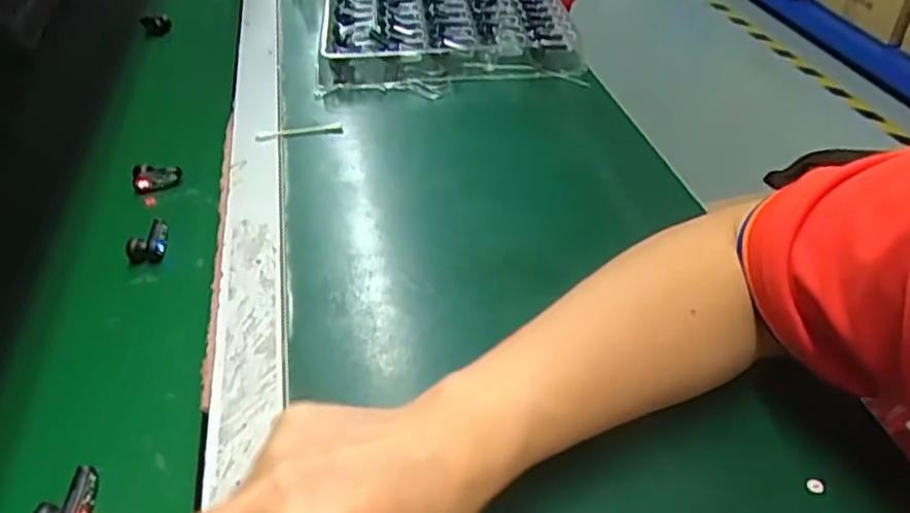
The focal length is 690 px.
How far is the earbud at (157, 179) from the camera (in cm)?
53.1
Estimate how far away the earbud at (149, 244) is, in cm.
47.3
